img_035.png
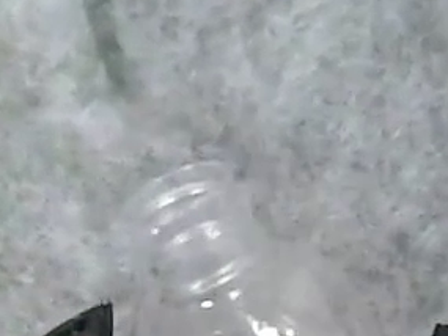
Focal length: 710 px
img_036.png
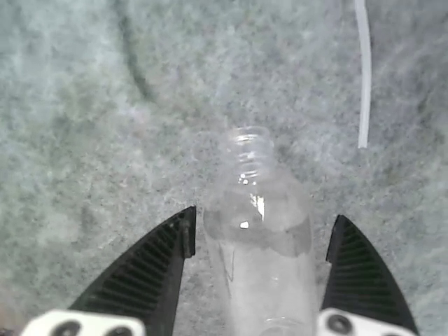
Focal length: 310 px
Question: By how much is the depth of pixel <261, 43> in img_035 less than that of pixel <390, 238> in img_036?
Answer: 0.038 m

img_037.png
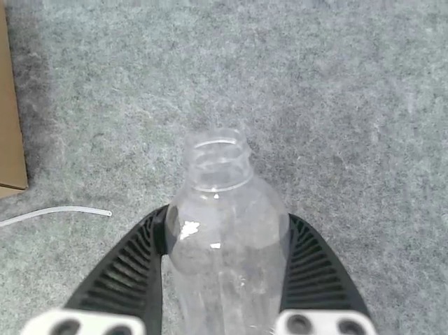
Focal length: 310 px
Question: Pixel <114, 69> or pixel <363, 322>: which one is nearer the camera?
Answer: pixel <363, 322>

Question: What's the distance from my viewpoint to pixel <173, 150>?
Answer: 0.218 m

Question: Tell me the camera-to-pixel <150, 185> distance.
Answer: 0.214 m

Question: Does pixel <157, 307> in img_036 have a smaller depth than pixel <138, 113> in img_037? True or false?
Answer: true

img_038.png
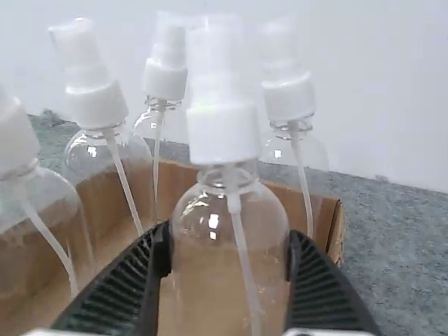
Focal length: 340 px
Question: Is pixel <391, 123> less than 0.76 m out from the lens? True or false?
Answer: true

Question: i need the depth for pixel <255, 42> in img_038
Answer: 0.320 m

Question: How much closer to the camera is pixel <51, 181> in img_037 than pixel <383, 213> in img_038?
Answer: 0.065 m

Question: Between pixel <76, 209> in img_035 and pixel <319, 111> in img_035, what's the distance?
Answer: 0.047 m

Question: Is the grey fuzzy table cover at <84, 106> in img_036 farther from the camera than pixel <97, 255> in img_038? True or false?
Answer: false

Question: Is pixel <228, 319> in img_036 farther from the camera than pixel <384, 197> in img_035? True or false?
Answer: true

